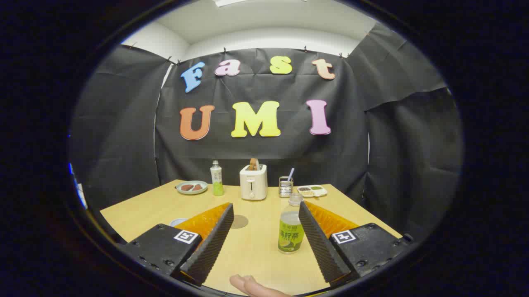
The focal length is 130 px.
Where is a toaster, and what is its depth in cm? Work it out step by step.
Location: (253, 182)
Edge pixels: (240, 183), (267, 182)
Size in pixels = √((267 − 240)² + (183 − 182)²) = 27 px
Real size ≈ 12.6 cm
Distance = focal length × real size / size in pixels = 130 × 12.6 / 27 = 60.7 cm
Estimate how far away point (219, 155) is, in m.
0.860
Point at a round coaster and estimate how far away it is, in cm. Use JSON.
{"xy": [239, 221], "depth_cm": 40.0}
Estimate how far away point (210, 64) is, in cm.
84.7
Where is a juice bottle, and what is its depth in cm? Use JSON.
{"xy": [290, 227], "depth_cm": 22.4}
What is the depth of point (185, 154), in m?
0.834
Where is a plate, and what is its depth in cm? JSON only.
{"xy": [192, 187], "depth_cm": 65.3}
